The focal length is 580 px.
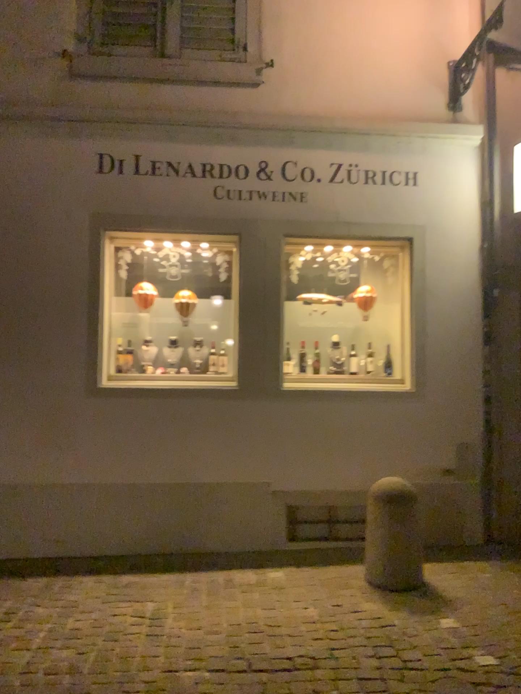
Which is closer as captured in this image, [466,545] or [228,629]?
[228,629]

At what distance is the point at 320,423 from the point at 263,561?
1.13 meters

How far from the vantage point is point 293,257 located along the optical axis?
4.70 meters

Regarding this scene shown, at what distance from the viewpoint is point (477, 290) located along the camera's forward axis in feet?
15.5

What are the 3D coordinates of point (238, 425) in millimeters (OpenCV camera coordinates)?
(-163, 681, 4602)

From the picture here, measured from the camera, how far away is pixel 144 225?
4.67 metres

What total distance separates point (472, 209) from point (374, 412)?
1849 millimetres

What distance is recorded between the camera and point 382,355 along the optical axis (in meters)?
4.86

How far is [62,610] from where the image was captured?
351 centimetres

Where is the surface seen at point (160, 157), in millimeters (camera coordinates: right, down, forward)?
(-794, -1459, 4664)

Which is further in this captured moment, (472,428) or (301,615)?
(472,428)

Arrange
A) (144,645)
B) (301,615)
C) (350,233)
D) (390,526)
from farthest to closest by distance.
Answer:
1. (350,233)
2. (390,526)
3. (301,615)
4. (144,645)

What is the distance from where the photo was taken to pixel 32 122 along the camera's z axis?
457cm

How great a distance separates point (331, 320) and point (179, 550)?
2.18m

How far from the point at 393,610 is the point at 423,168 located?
132 inches

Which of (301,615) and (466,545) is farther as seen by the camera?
(466,545)

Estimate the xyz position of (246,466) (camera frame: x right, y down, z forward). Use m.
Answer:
(-0.10, 1.00, 4.58)

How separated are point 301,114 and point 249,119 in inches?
16.8

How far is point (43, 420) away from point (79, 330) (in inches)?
29.1

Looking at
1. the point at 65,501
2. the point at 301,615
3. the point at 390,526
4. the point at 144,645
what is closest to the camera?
the point at 144,645

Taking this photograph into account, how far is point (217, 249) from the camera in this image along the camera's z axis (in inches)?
190

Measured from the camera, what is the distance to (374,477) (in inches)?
183

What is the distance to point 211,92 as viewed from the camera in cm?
465
